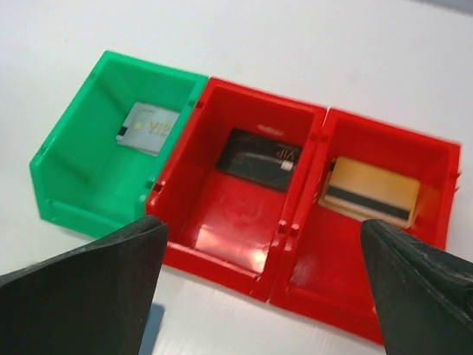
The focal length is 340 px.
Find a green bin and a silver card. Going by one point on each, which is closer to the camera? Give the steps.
Green bin: pixel (70, 177), depth ≈ 34.5 cm
Silver card: pixel (149, 127), depth ≈ 39.4 cm
Compare the depths: 34.5 < 39.4
Answer: green bin
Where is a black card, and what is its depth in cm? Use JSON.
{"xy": [259, 159], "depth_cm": 37.5}
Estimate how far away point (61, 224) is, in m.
0.331
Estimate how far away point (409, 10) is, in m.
0.465
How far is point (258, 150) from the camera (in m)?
0.380
